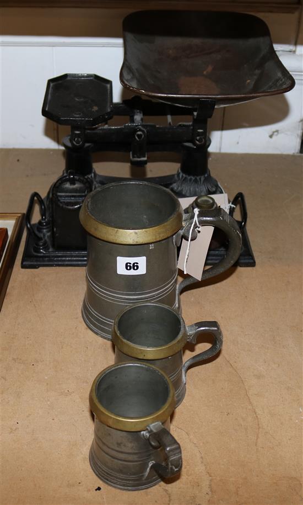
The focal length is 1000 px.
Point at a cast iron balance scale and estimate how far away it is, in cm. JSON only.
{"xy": [169, 90], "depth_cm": 147.7}
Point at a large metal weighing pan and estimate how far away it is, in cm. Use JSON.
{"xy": [201, 57], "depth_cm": 153.2}
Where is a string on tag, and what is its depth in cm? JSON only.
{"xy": [190, 237], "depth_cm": 127.5}
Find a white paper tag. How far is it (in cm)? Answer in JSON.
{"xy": [199, 242], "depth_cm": 130.9}
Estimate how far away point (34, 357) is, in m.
1.280
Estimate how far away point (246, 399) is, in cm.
123.8
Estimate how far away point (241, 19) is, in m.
1.512
